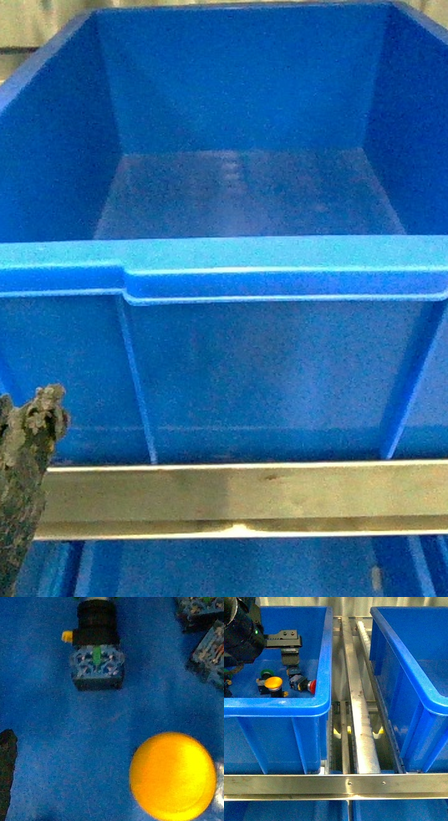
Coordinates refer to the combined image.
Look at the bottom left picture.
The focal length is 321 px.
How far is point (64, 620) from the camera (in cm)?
25.3
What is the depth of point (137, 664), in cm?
23.9
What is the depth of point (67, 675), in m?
0.235
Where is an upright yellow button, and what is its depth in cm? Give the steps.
Location: (172, 776)
Edges: (140, 745), (205, 810)
Apparent size = √((205 - 140)² + (810 - 745)²) = 92 px
Real size ≈ 4.1 cm
Distance from the camera = focal length · real size / apparent size = 321 · 4.1 / 92 = 14.3 cm
